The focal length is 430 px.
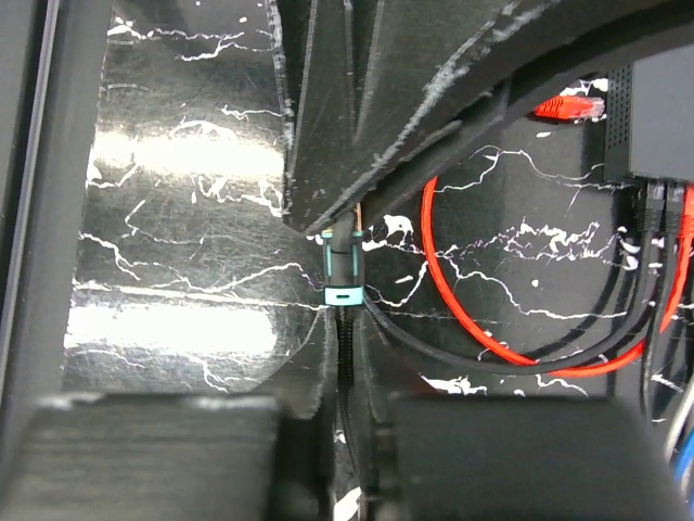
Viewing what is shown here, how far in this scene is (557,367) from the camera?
0.263m

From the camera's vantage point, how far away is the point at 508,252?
28.2 centimetres

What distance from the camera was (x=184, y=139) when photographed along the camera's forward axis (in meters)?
0.264

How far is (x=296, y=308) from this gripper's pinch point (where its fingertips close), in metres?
0.120

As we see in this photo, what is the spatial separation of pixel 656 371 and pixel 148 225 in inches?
13.73

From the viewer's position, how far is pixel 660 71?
27.7 cm

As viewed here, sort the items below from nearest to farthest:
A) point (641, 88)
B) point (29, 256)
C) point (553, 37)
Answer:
point (553, 37), point (29, 256), point (641, 88)

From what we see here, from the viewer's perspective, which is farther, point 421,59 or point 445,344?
point 445,344

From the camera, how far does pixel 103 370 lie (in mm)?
249

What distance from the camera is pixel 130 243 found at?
0.256m

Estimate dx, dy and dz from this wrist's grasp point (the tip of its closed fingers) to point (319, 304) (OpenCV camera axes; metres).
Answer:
(-0.018, 0.005, 0.117)

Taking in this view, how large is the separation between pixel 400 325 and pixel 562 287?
11.4 centimetres

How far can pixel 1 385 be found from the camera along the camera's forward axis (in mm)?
244

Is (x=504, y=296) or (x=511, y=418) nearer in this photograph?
(x=511, y=418)

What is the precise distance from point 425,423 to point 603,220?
0.305 metres

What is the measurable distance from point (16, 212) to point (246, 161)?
14.0cm

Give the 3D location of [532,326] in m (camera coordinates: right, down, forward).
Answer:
(0.120, 0.040, 0.280)

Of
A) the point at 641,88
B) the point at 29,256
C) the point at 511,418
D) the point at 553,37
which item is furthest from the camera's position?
the point at 641,88

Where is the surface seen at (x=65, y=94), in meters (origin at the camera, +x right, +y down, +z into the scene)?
(-0.177, -0.105, 0.259)

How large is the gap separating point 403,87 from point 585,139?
0.855 feet

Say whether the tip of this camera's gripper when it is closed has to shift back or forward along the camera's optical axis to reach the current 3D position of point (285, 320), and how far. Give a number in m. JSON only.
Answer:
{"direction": "forward", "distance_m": 0.114}

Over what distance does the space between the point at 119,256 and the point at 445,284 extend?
199mm

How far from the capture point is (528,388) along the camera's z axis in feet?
0.908

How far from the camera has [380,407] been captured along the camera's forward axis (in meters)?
0.068

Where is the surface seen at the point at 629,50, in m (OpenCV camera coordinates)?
(0.058, -0.045, 0.087)

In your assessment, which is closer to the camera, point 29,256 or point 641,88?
point 29,256

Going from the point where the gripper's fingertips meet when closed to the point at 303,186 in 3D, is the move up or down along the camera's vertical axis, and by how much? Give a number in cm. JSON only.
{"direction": "up", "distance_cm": 4.2}
